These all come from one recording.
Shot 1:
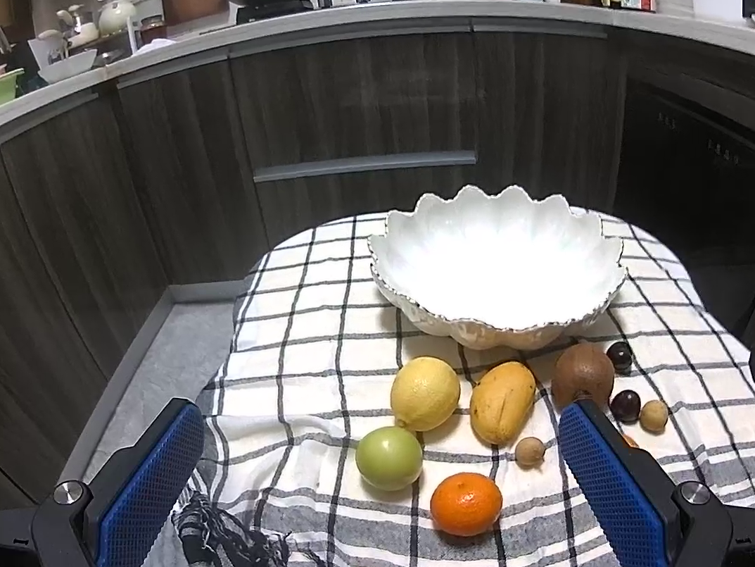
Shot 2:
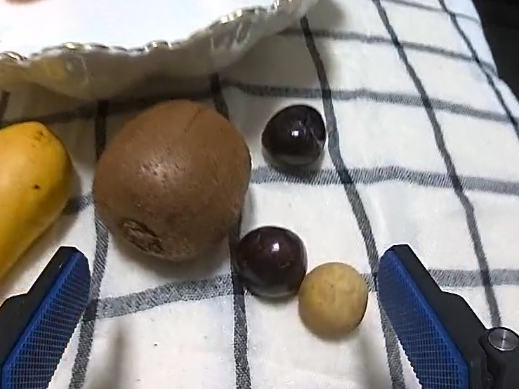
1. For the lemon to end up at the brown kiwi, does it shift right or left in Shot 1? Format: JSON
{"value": "right"}
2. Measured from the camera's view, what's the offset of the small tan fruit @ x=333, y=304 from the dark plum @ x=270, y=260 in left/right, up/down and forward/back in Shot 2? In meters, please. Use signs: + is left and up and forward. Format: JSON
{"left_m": -0.022, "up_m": -0.014, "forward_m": -0.010}
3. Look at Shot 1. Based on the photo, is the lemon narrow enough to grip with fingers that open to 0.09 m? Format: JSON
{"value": true}
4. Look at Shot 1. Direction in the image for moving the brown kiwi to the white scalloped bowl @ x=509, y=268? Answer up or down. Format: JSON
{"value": "up"}
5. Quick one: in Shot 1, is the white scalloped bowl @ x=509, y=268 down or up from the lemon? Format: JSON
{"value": "up"}
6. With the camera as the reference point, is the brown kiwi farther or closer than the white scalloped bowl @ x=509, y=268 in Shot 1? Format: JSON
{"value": "closer"}
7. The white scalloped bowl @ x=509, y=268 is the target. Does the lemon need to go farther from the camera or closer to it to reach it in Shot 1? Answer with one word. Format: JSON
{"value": "farther"}
